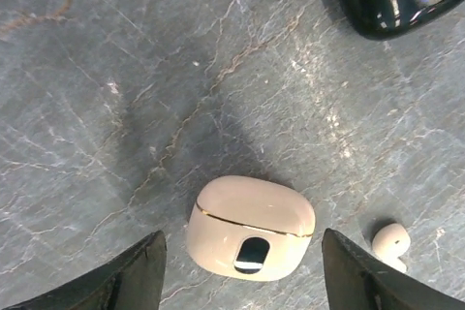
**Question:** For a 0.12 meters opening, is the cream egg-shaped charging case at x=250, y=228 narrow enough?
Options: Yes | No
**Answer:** Yes

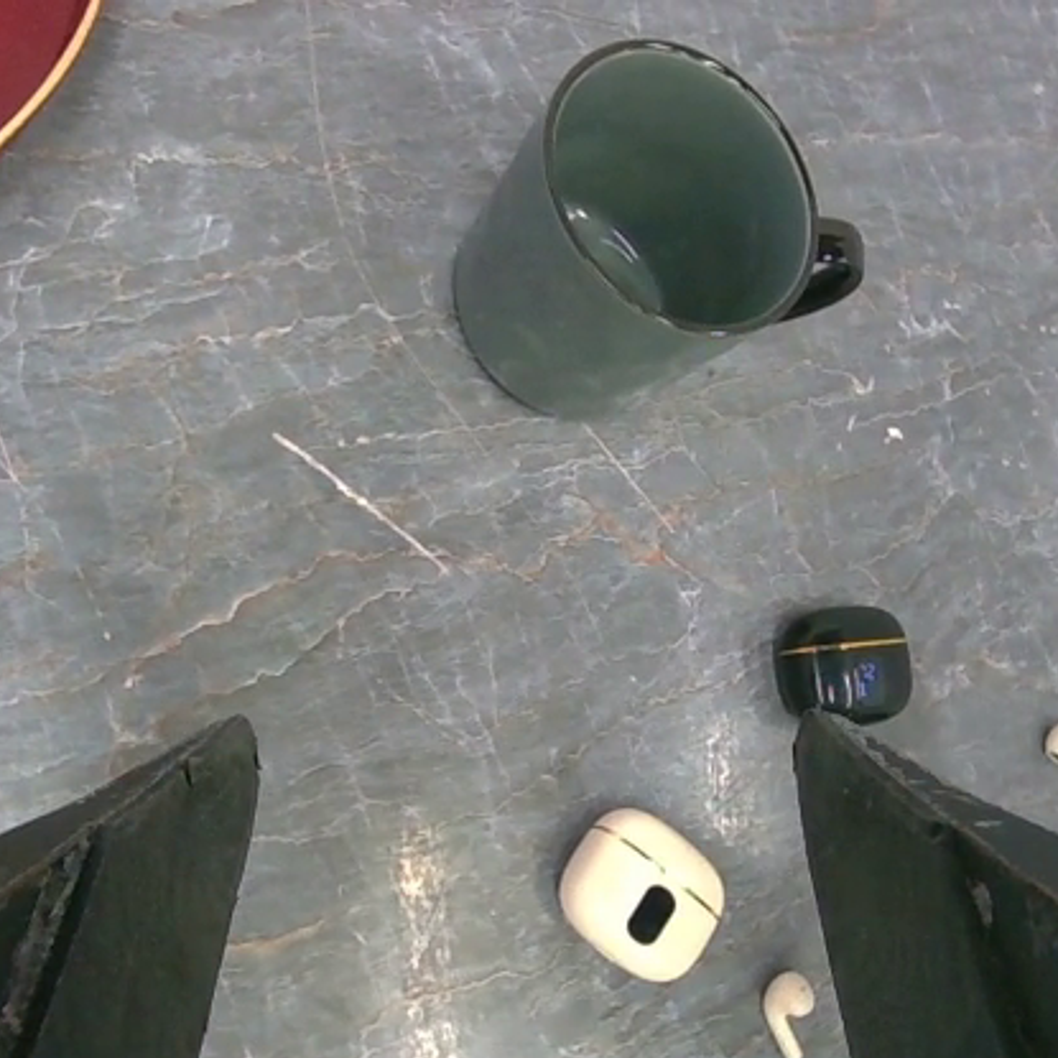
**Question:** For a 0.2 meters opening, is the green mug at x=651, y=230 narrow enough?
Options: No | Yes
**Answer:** Yes

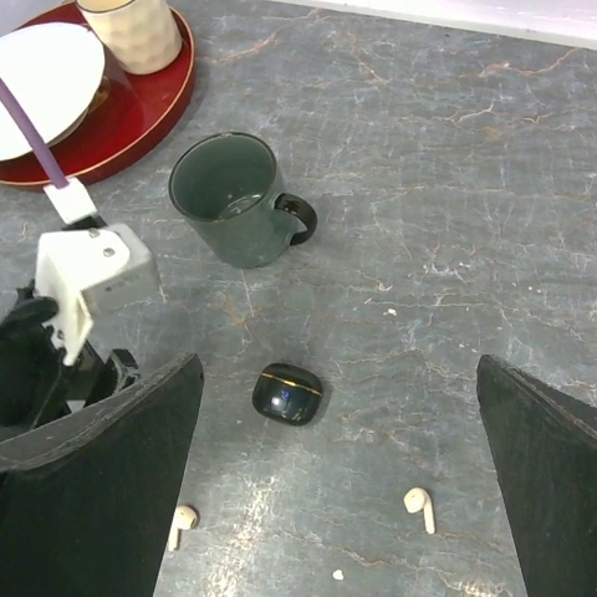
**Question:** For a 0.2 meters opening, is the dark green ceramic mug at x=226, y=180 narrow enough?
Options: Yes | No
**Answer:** Yes

